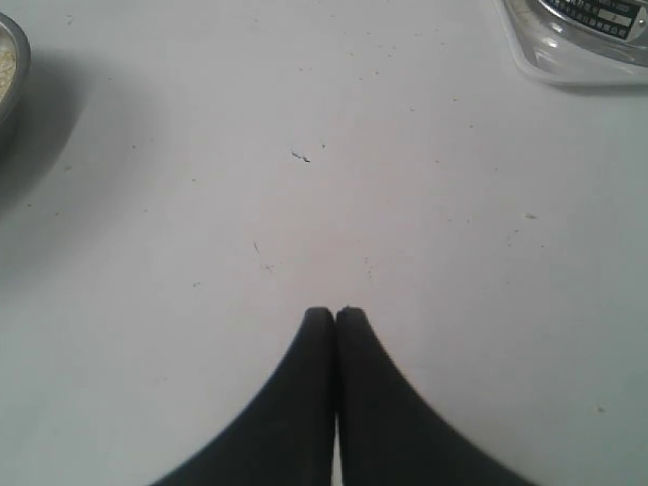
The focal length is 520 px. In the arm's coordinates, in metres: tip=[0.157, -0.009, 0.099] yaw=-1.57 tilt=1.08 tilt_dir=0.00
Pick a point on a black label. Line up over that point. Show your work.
Black label: pixel (603, 14)
Where the gripper would land: (328, 476)
Gap right in the picture: about 0.180 m
Gap up in the picture: about 0.269 m
Picture right, in the arm's axes = (cos(yaw), sin(yaw)) = (cos(-1.57), sin(-1.57)) = (0.001, -1.000)
Picture up, in the arm's axes = (-sin(yaw), cos(yaw)) = (1.000, 0.001)
Move = gap right * picture right + gap up * picture up = 0.180 * (0.001, -1.000) + 0.269 * (1.000, 0.001) = (0.269, -0.180) m
New position = tip + move = (0.157, -0.009) + (0.269, -0.180) = (0.426, -0.189) m
Distance to move = sqrt(0.269^2 + (-0.180)^2) = 0.324 m
Lined up before moving (within 0.02 m)? 0.324 >= 0.02, so no
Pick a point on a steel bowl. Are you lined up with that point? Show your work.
Steel bowl: pixel (4, 33)
Where the gripper would land: (328, 476)
Gap right in the picture: about -0.218 m
Gap up in the picture: about 0.267 m
Picture right, in the arm's axes = (cos(yaw), sin(yaw)) = (cos(-1.57), sin(-1.57)) = (0.001, -1.000)
Picture up, in the arm's axes = (-sin(yaw), cos(yaw)) = (1.000, 0.001)
Move = gap right * picture right + gap up * picture up = -0.218 * (0.001, -1.000) + 0.267 * (1.000, 0.001) = (0.267, 0.218) m
New position = tip + move = (0.157, -0.009) + (0.267, 0.218) = (0.424, 0.209) m
Distance to move = sqrt(0.267^2 + 0.218^2) = 0.345 m
Lined up (within 0.02 m)? 0.345 >= 0.02, so no
